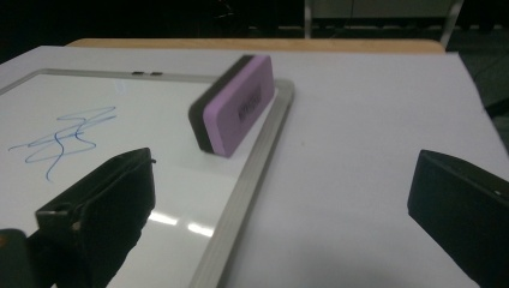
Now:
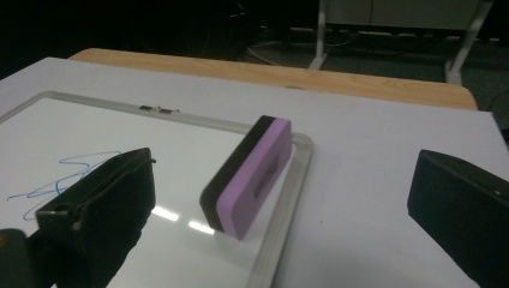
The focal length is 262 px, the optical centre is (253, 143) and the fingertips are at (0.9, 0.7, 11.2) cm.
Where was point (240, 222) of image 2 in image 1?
[226, 135]
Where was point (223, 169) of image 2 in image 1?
[210, 90]
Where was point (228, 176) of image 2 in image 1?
[213, 94]
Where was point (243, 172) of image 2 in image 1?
[226, 90]
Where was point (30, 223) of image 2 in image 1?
[32, 165]
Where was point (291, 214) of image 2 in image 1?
[274, 134]
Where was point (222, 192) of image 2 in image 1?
[208, 105]
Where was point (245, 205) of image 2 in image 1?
[230, 120]
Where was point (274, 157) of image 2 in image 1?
[256, 86]
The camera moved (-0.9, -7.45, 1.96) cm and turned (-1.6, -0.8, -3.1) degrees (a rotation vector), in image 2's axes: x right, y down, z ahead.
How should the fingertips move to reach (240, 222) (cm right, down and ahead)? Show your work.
Same point in image 1: (226, 135)
Lens distortion: small
With the camera's turn undone = (226, 135) rotated by (1.6, 0.8, 3.1) degrees = (230, 126)
Shift in y = 126 - 222 = -96 px
Pixels from centre = 126 - 143 = -17 px
Depth = (focal length * move down - pixels from centre * move ahead) / shift = (262 * (-7.45) - (-17) * 1.96) / (-96) = (-1951.9 - (-33.32)) / (-96) = -1918.58 / (-96) = 20.0 cm
Right of the camera = (x - centre x) * depth / focal length = (240 - 253) * 20.0 / 262 = -1.0 cm
Down from the camera = (y - centre y) * depth / focal length = (222 - 143) * 20.0 / 262 = 6.0 cm
From the fingertips = (right, down, depth) - fingertips = (-1.0, 6.0, 20.0) - (0.9, 0.7, 11.2) = (-1.9, 5.3, 8.8) cm
Is that point where the fingertips would close? no
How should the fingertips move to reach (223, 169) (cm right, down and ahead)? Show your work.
Same point in image 1: (210, 90)
Lens distortion: small
With the camera's turn undone = (210, 90) rotated by (1.6, 0.8, 3.1) degrees = (217, 80)
Shift in y = 80 - 169 = -89 px
Pixels from centre = 80 - 143 = -63 px
Depth = (focal length * move down - pixels from centre * move ahead) / shift = (262 * (-7.45) - (-63) * 1.96) / (-89) = (-1951.9 - (-123.48)) / (-89) = -1828.42 / (-89) = 20.5 cm
Right of the camera = (x - centre x) * depth / focal length = (223 - 253) * 20.5 / 262 = -2.3 cm
Down from the camera = (y - centre y) * depth / focal length = (169 - 143) * 20.5 / 262 = 2.0 cm
From the fingertips = (right, down, depth) - fingertips = (-2.3, 2.0, 20.5) - (0.9, 0.7, 11.2) = (-3.2, 1.3, 9.3) cm
Is that point where the fingertips would close? no
